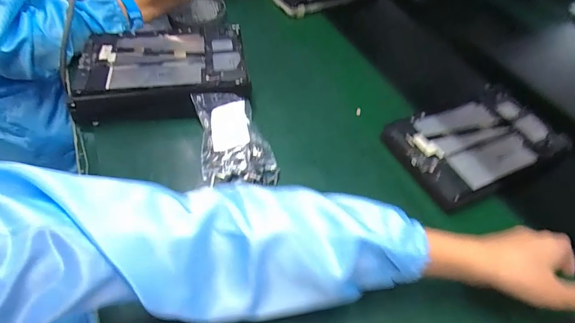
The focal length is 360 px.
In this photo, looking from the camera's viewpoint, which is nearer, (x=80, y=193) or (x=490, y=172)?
(x=80, y=193)

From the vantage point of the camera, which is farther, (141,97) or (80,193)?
(141,97)

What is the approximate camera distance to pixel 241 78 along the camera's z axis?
0.519 meters

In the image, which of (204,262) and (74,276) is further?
(204,262)

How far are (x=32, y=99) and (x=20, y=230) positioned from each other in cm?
61.6

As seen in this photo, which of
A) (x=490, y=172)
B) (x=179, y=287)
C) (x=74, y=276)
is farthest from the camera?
(x=490, y=172)

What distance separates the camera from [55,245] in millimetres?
213

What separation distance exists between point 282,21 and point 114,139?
44.3 centimetres

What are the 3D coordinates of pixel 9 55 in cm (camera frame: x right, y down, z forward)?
(-42.2, -16.0, 55.1)

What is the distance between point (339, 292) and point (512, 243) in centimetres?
18.0

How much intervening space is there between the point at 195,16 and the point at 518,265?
692mm

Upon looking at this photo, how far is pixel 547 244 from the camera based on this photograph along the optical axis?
0.350 metres

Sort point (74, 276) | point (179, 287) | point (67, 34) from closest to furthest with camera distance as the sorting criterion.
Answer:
point (74, 276)
point (179, 287)
point (67, 34)

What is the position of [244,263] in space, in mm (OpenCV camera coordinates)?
(-32, 76, 267)

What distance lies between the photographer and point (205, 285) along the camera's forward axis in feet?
0.864

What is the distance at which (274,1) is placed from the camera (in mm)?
797

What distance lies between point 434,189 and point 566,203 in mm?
219

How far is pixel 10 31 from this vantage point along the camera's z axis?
1.799 feet

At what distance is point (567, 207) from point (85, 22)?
0.818 m

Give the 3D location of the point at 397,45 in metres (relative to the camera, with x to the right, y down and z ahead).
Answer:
(0.293, -0.308, 0.952)

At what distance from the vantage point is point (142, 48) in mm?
568

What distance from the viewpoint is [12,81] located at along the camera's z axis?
2.164 ft

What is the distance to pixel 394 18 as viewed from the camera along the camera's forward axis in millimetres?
900
